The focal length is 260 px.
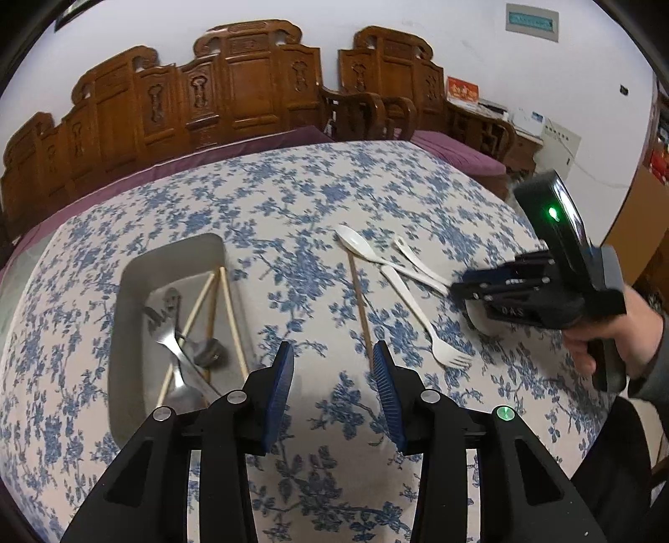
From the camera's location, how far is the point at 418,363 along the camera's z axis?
0.217 meters

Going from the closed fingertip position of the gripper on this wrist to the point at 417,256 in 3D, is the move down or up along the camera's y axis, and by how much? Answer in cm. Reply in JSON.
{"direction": "up", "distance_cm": 7.1}

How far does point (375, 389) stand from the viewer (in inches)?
7.88

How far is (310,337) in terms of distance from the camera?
232mm

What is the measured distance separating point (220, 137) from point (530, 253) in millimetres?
1247

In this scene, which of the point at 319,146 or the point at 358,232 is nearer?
the point at 358,232

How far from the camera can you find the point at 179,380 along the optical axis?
18.9cm

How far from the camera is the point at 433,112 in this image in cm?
123.8

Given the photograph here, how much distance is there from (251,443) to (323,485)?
0.131 m

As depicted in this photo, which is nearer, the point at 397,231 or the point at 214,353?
the point at 214,353

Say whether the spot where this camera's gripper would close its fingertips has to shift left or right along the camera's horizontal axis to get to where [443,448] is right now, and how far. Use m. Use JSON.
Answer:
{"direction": "right", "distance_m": 0.029}

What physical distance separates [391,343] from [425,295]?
76 mm

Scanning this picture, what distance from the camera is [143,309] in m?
0.234

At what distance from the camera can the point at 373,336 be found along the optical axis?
23.5cm

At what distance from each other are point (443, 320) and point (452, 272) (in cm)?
8.0

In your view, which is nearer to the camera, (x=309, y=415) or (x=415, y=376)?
(x=415, y=376)

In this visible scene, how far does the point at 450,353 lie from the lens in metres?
0.219

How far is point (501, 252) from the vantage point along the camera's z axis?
335mm

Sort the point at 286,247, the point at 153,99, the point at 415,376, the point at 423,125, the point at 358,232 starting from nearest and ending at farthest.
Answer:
the point at 415,376
the point at 286,247
the point at 358,232
the point at 153,99
the point at 423,125

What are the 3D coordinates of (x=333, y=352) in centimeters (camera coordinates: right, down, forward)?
(0.0, 6.0, 22.3)

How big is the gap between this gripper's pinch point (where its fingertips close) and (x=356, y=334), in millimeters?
109

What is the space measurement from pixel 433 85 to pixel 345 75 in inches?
22.68

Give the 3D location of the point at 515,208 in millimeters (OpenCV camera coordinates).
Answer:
(1258, -530, 1407)

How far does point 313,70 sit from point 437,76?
79.8cm

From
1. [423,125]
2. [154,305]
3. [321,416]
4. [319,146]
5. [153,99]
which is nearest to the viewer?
[321,416]

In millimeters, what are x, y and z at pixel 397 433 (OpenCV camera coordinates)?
(19, 46, 68)

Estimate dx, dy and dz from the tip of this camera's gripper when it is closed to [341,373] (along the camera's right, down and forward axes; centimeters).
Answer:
(0.7, 4.1, 7.9)
